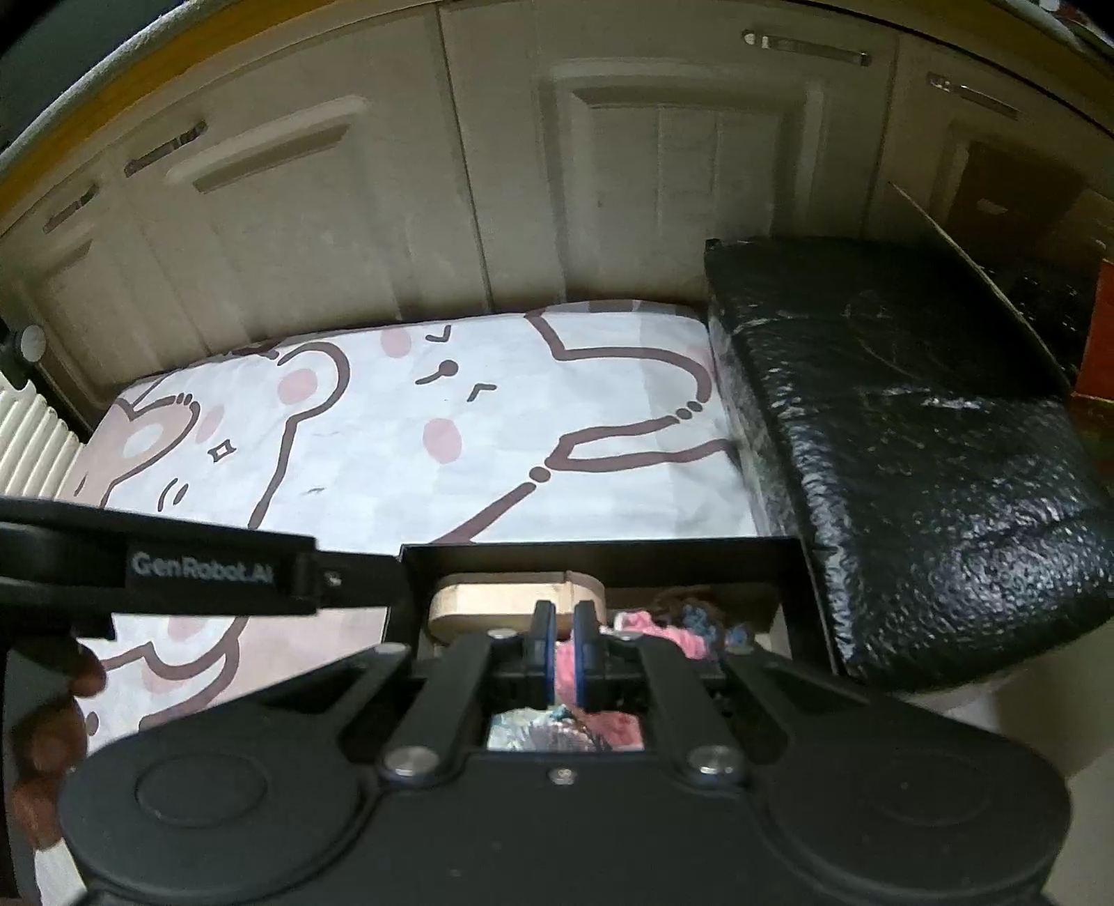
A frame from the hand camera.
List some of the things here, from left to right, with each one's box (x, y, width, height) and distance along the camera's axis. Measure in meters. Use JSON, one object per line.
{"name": "beige cabinet", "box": [0, 6, 488, 404], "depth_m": 0.349}
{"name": "black open box", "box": [321, 537, 517, 135], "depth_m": 0.259}
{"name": "beige cabinet", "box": [441, 0, 456, 309], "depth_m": 0.336}
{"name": "black leather cushion", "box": [706, 239, 408, 451], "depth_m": 0.215}

